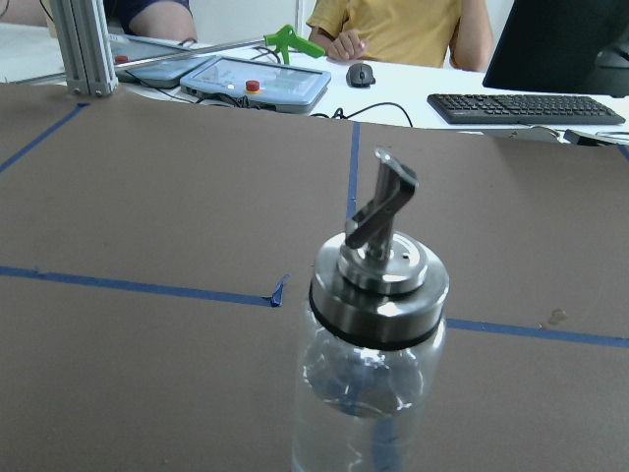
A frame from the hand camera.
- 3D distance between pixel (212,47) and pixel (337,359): 104.5 cm
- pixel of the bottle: (378,333)
